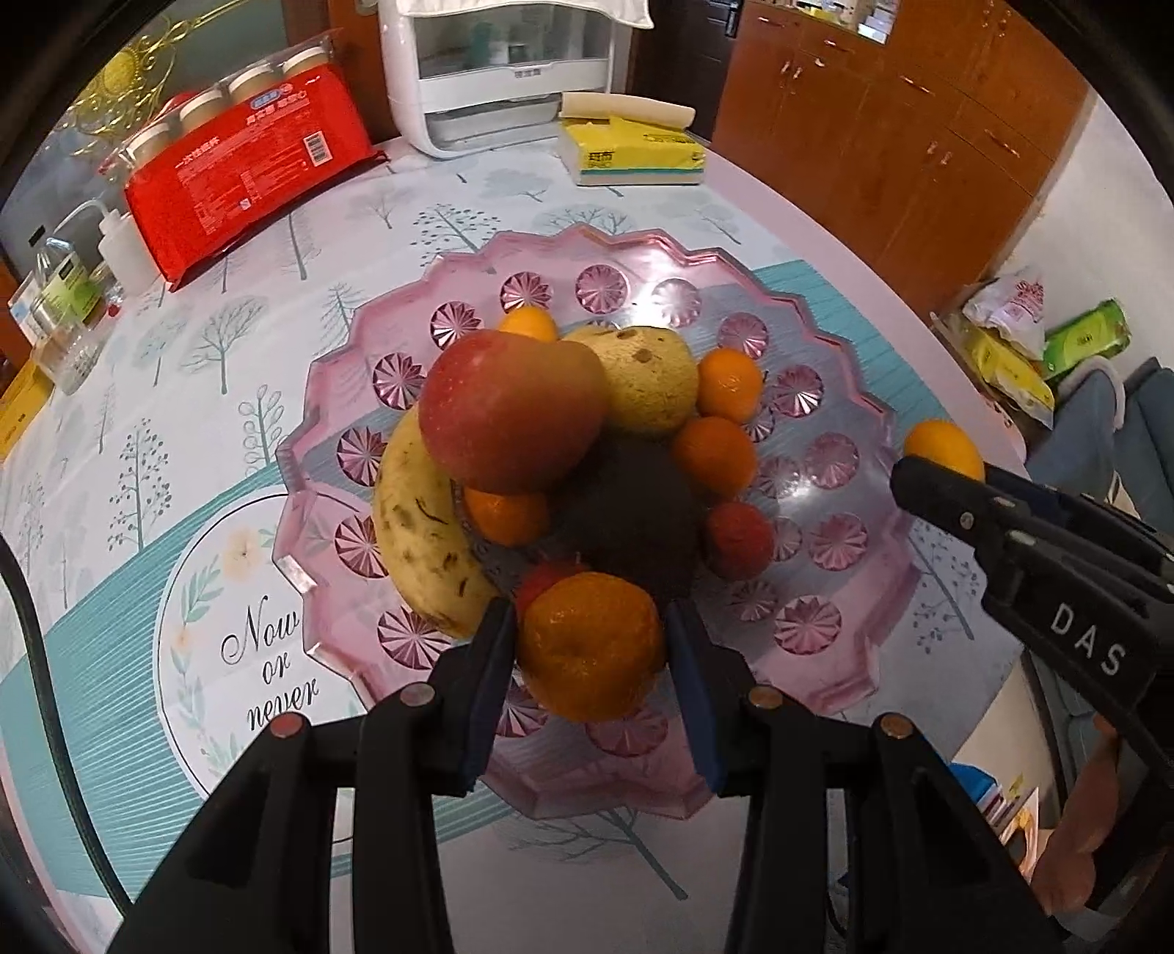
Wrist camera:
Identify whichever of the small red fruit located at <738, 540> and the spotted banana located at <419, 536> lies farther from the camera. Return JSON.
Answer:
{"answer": "small red fruit"}
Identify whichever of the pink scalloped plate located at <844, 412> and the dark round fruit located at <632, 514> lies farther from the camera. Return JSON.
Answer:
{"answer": "pink scalloped plate"}
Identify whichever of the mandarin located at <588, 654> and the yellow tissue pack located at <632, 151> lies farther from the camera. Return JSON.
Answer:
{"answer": "yellow tissue pack"}
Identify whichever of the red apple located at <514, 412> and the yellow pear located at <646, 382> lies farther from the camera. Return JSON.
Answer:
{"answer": "yellow pear"}
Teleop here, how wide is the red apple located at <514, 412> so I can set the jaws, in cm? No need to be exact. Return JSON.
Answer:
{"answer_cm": 6}
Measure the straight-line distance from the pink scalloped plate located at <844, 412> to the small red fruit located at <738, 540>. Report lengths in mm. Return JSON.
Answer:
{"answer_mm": 93}
